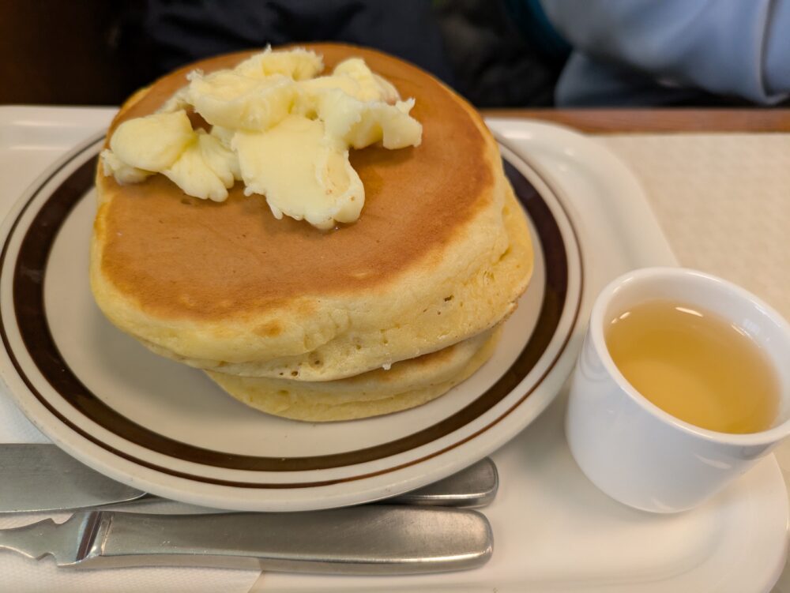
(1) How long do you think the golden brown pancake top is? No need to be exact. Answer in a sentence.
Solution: A ruler laid along the golden brown pancake top would read about 12 centimetres.
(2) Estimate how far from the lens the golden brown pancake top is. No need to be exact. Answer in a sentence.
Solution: The golden brown pancake top sits 24 centimetres from the camera.
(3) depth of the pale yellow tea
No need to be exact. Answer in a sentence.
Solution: The distance between the lens and the pale yellow tea is 25 centimetres.
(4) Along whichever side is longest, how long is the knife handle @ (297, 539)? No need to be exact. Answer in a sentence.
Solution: The real-world length of the knife handle @ (297, 539) comes to approximately 12 centimetres.
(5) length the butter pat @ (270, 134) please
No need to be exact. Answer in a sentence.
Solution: A ruler laid along the butter pat @ (270, 134) would read about 10 centimetres.
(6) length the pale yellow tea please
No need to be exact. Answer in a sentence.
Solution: At its longest, the pale yellow tea measures roughly 6 centimetres.
